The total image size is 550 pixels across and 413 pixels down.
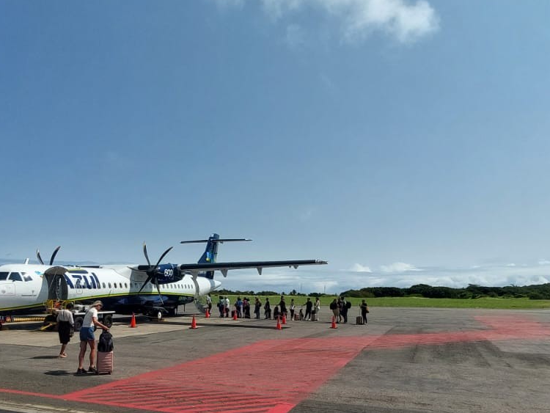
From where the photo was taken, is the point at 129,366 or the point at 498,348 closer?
the point at 129,366

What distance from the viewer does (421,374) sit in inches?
489

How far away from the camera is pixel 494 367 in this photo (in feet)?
46.1

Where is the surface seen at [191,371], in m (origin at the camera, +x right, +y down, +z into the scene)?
(-2.20, 4.42, 11.97)

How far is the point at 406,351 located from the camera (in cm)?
1752

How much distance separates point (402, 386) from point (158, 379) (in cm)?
555

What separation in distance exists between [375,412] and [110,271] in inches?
913

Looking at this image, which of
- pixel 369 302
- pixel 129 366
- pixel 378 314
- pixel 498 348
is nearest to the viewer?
pixel 129 366

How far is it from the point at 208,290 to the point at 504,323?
2193 cm

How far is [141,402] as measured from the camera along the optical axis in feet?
27.4

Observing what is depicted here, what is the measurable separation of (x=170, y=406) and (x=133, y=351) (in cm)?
823

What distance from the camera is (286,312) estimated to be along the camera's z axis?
131 ft

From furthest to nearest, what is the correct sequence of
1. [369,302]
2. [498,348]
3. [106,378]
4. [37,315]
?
[369,302] > [37,315] > [498,348] > [106,378]

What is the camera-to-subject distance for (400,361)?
48.9 feet

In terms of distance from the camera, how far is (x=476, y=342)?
71.0 ft

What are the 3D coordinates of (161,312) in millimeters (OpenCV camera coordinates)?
(-7776, 7466, 31418)

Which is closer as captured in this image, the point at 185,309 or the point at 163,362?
the point at 163,362

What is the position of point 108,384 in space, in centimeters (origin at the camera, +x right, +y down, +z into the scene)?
(-369, 400, 988)

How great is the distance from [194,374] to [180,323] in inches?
767

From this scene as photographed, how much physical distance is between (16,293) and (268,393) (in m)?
16.5

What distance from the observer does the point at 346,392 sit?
386 inches

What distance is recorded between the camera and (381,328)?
1181 inches
